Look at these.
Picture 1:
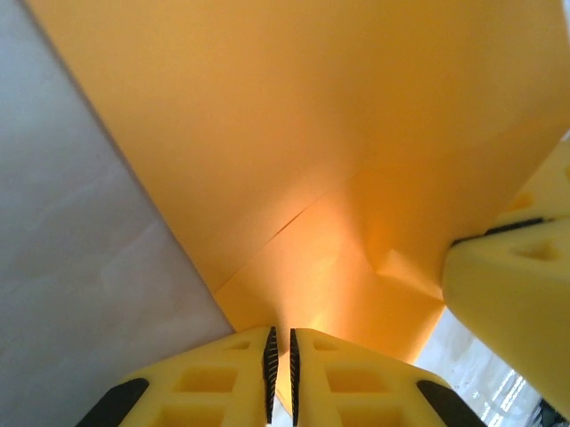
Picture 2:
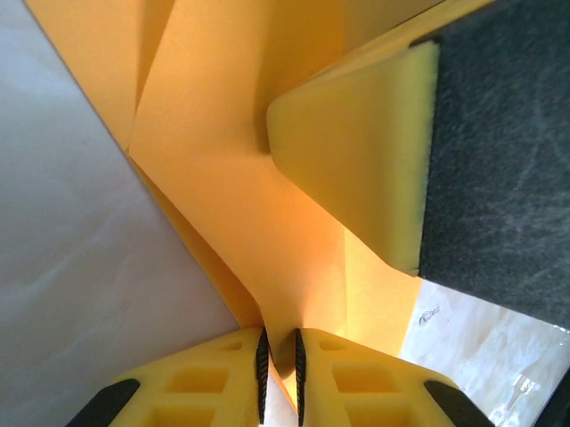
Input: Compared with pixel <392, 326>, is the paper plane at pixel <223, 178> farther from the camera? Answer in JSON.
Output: {"result": false}
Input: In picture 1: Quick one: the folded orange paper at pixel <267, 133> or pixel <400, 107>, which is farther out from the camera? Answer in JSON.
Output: {"result": "pixel <400, 107>"}
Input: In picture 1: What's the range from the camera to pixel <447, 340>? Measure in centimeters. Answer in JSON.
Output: {"result_cm": 15.6}
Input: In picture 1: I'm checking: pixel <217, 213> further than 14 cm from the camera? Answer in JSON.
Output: {"result": false}
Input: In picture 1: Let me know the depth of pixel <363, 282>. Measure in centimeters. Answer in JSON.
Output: {"result_cm": 10.6}
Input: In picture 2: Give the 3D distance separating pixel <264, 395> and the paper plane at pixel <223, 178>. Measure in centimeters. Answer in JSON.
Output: {"result_cm": 5.8}
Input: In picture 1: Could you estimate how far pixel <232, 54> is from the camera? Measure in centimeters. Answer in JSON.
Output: {"result_cm": 6.9}
